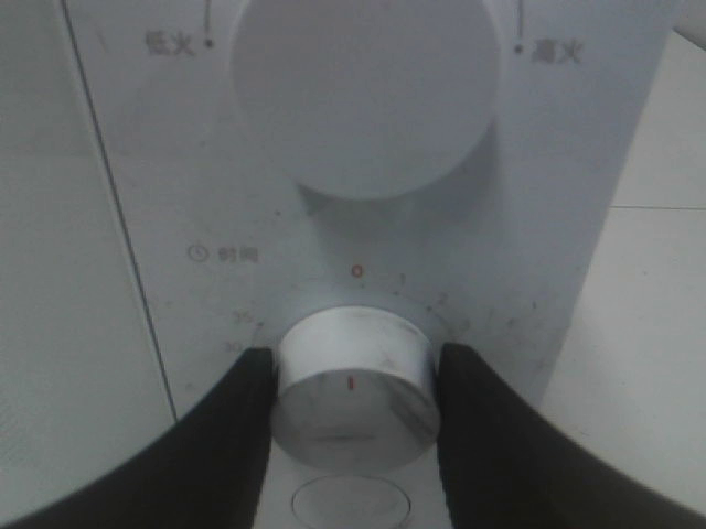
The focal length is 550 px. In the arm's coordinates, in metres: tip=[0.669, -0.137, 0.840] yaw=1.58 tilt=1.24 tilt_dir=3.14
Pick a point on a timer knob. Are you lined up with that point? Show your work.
Timer knob: at (353, 391)
Going straight down, the gripper lands at: (353, 386)
Error right in the image: about -0.001 m
Error up in the image: about -0.007 m
Image right, in the arm's axes = (cos(yaw), sin(yaw)) = (cos(1.58), sin(1.58)) = (-0.009, 1.000)
Image up, in the arm's axes = (-sin(yaw), cos(yaw)) = (-1.000, -0.009)
Move = error right * image right + error up * image up = -0.001 * (-0.009, 1.000) + (-0.007) * (-1.000, -0.009) = (0.007, -0.001) m
New position = tip + move = (0.669, -0.137) + (0.007, -0.001) = (0.676, -0.138) m
Distance to move = sqrt(0.007^2 + (-0.001)^2) = 0.007 m
Lined up (within 0.02 m)? 0.007 < 0.02, so yes
